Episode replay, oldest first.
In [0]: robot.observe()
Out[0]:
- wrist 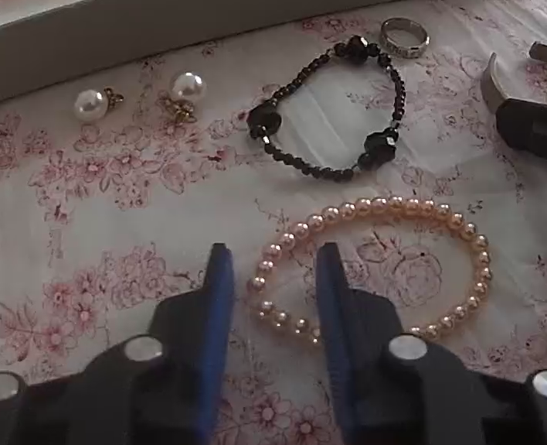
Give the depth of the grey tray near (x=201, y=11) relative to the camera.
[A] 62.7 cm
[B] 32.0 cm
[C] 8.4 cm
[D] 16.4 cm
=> D
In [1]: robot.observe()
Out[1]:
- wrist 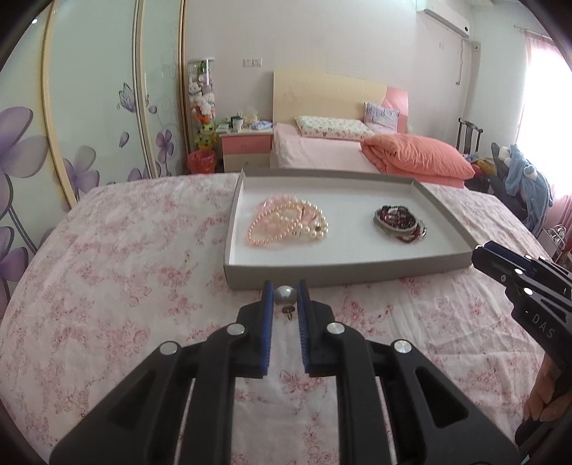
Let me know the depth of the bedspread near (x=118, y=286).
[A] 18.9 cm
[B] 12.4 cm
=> A
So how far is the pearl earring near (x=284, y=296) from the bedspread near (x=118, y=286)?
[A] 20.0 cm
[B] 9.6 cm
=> A
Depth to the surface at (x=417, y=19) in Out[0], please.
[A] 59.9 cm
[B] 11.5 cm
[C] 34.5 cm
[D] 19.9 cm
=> D
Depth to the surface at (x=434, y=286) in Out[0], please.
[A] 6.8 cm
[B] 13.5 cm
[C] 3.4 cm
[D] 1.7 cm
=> B
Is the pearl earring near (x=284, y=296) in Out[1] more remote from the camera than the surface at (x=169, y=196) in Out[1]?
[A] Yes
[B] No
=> B
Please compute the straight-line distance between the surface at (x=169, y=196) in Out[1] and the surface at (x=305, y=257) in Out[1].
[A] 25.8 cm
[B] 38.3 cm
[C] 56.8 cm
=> A
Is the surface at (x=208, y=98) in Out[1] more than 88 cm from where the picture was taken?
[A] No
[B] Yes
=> B
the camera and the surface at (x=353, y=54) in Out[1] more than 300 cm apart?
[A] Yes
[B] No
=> B
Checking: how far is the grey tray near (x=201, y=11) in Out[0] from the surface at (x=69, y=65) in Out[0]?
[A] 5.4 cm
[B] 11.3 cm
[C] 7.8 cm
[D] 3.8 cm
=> A
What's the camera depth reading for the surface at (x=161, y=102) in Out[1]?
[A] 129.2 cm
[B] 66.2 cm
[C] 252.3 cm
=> A
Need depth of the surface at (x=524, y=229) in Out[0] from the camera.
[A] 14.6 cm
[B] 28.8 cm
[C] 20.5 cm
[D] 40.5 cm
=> A
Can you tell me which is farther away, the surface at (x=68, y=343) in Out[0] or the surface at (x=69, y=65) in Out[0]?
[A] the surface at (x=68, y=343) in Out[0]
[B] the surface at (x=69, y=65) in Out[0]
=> B
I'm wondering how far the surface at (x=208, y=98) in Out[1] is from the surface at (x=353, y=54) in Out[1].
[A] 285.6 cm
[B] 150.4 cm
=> B
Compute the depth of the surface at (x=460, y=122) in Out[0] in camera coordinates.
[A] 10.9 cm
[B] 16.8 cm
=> B
